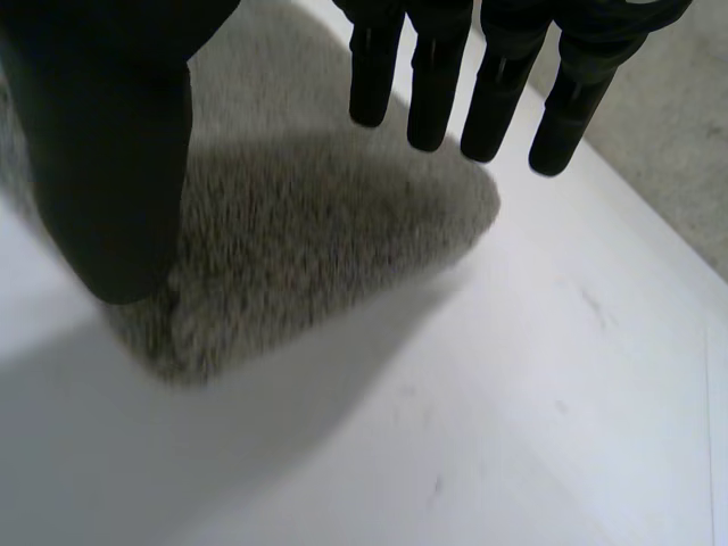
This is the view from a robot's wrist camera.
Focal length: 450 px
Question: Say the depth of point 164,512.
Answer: It's roughly 109 mm from the lens.

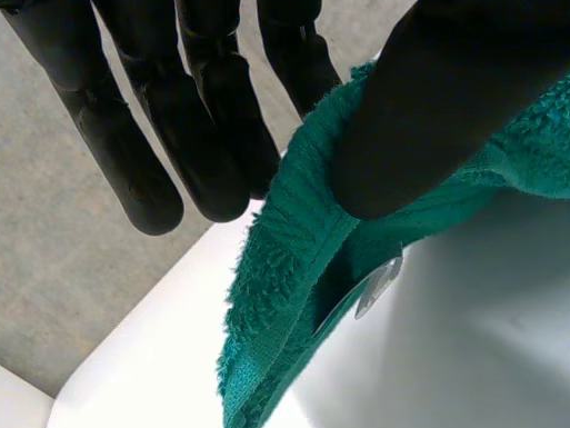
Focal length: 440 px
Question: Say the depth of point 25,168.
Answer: It's roughly 573 mm from the lens.

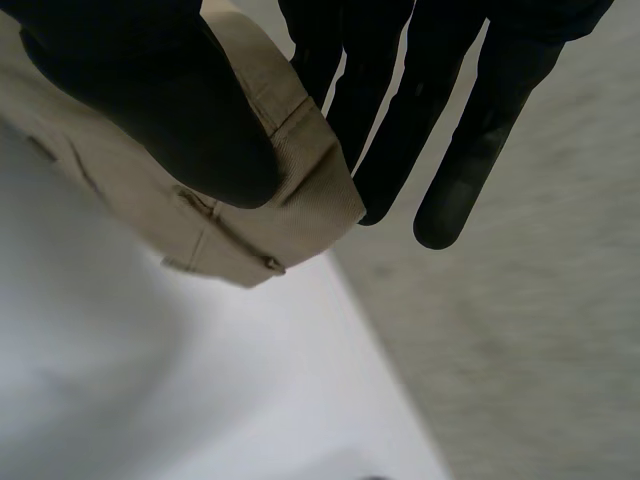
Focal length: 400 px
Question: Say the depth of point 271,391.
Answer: It's roughly 403 mm from the lens.

